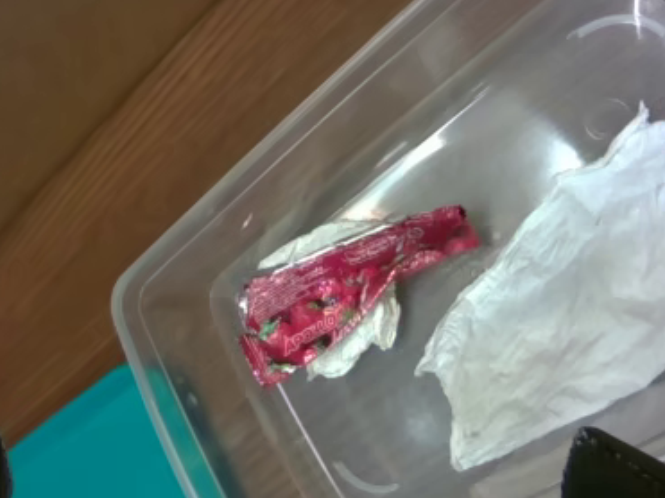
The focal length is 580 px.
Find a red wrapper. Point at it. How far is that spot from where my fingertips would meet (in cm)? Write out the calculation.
Where the fingertips would meet: pixel (282, 458), depth ≈ 9.5 cm
Red wrapper: pixel (307, 301), depth ≈ 31.7 cm
Forward = object depth - fingertip depth = 31.7 - 9.5 = 22.2 cm
Right of the fingertips ≈ 1.3 cm
Down from the fingertips ≈ -0.4 cm
Straight-line distance = sqrt(forward^2 + right^2 + down^2) = sqrt(22.2^2 + 1.3^2 + (-0.4)^2) = 22.2 cm
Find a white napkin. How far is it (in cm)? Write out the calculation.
Pixel: (633, 257)
Opposite edges: (522, 226), (664, 368)
Size in the image = sqrt((664 - 522)^2 + (368 - 226)^2) = 201 px
Real size ≈ 8.9 cm
Distance from the camera = focal length * real size / size in the image = 580 * 8.9 / 201 = 25.7 cm
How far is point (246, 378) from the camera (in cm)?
39.1
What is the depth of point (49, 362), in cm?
50.4
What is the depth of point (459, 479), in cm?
31.2
